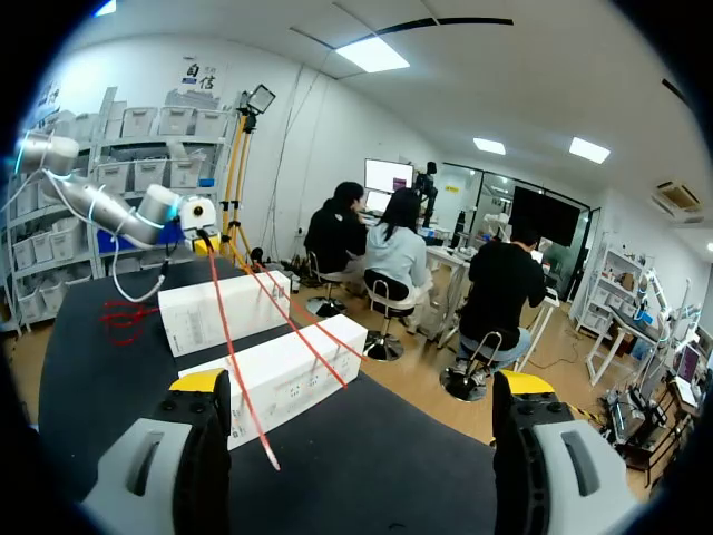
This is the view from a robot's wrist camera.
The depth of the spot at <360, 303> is 238 centimeters.
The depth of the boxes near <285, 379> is 25 centimeters.
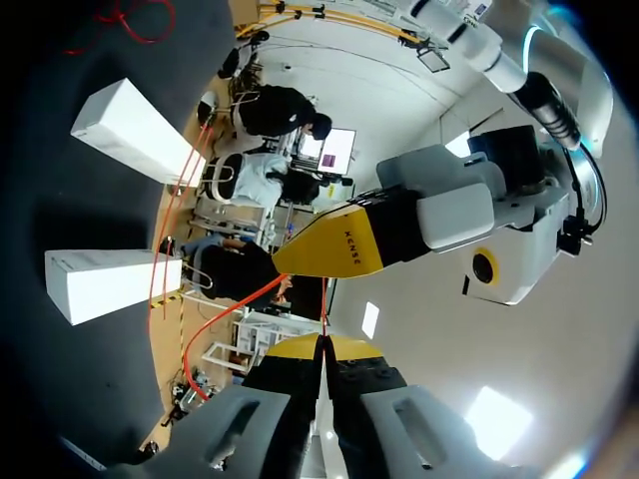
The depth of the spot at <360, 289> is 453 centimeters.
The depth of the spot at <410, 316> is 243 centimeters.
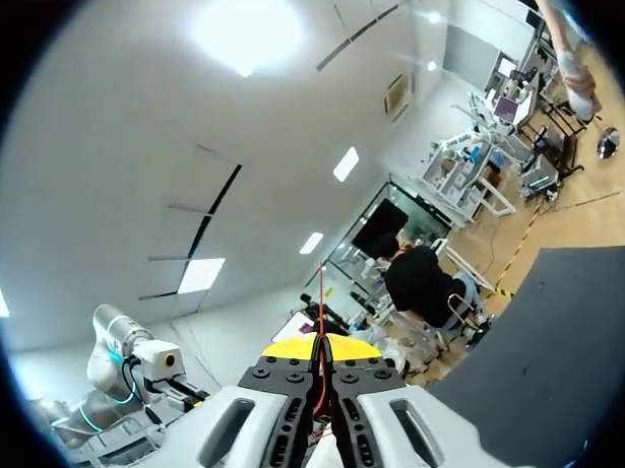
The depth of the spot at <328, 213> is 461 centimeters.
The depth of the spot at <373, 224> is 217 centimeters.
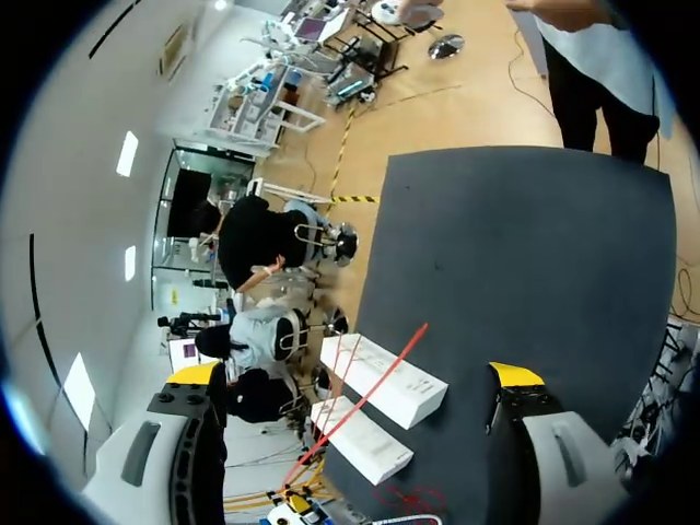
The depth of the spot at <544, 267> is 28 centimeters.
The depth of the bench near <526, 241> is 30 centimeters.
